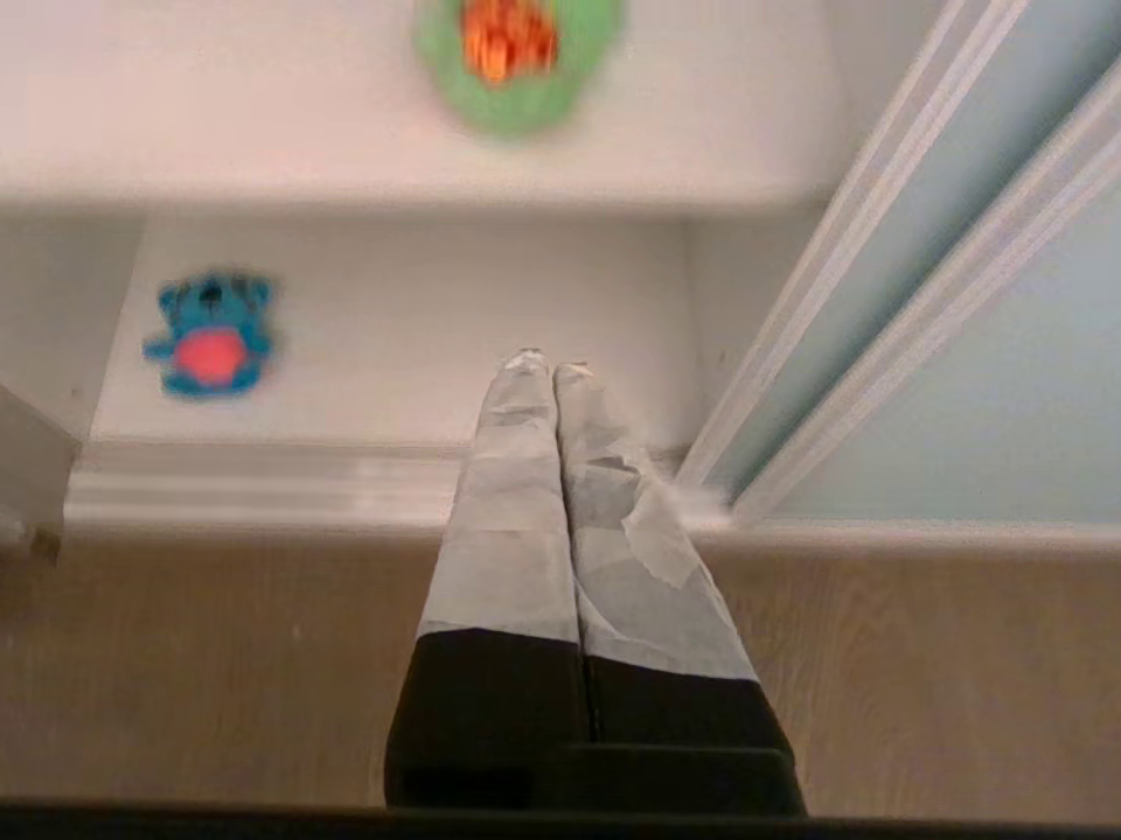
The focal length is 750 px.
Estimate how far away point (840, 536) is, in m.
0.898
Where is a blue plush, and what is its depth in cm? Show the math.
Position in the image: (213, 301)
Endpoints: (207, 272), (207, 396)
Size in pixels = 396 − 272 = 124 px
Actual size ≈ 16.0 cm
Distance = focal length × actual size / size in pixels = 750 × 16.0 / 124 = 96.8 cm
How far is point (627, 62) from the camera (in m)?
0.554
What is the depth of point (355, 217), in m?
1.074
